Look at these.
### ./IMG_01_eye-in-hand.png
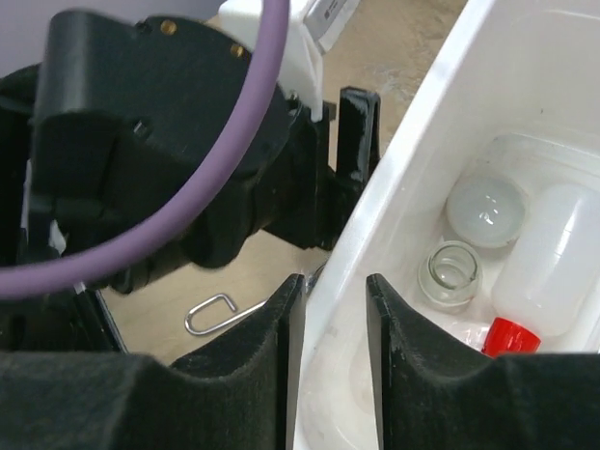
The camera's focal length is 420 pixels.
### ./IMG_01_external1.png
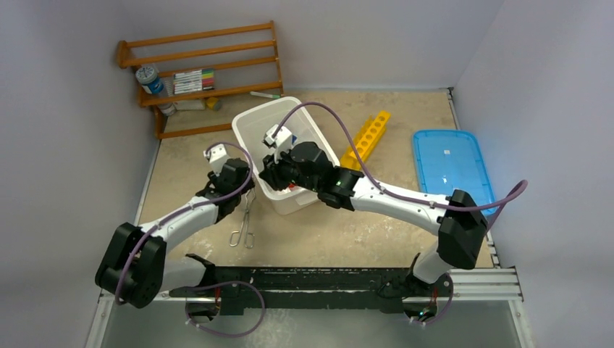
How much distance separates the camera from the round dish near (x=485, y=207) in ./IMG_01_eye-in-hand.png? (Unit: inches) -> around 13.4 inches
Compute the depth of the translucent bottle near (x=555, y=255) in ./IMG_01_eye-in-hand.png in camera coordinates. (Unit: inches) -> around 11.7 inches
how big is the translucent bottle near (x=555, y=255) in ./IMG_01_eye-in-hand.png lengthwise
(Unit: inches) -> around 4.5 inches
